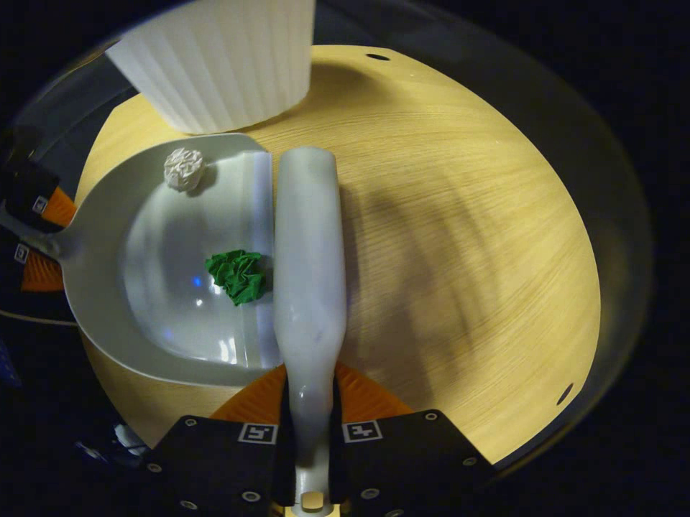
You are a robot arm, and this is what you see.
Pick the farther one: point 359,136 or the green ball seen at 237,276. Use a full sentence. Comparing the green ball seen at 237,276 and point 359,136, the more distant object is point 359,136.
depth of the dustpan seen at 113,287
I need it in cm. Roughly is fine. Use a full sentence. Measured from the camera, the dustpan seen at 113,287 is 13 cm away.
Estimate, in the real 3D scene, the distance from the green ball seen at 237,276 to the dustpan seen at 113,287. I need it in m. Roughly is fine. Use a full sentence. The green ball seen at 237,276 and the dustpan seen at 113,287 sit about 0.14 m from each other.
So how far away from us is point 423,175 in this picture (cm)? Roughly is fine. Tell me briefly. Point 423,175 has a depth from the camera of 20 cm.
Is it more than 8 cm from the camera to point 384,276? Yes
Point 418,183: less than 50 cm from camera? Yes
